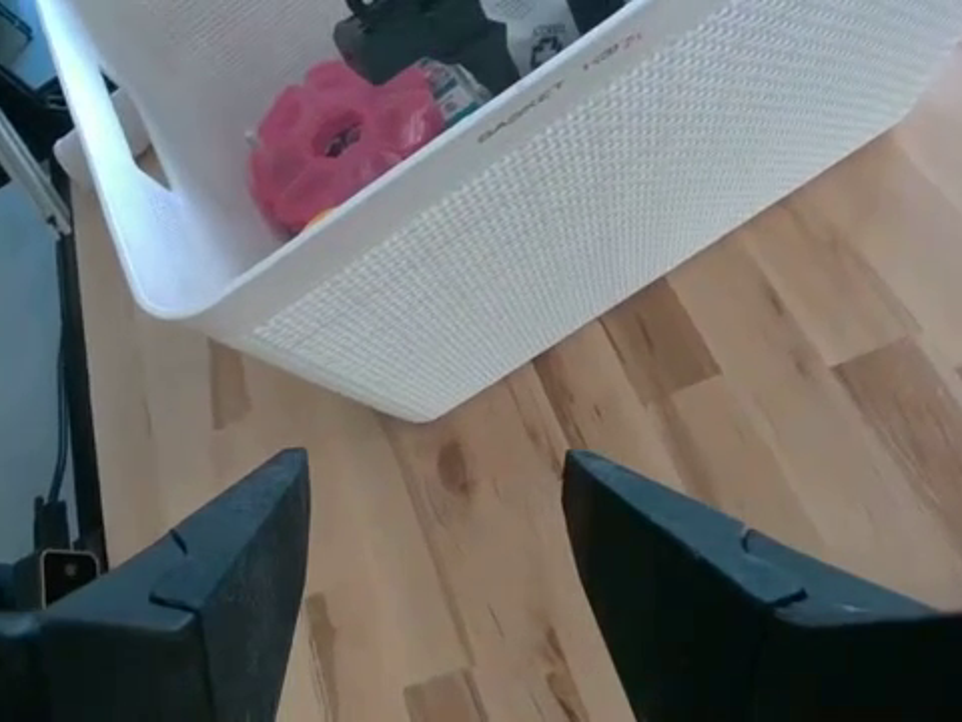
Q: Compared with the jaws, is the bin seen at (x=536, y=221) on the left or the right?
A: right
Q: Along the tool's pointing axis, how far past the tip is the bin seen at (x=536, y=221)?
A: 15.1 centimeters
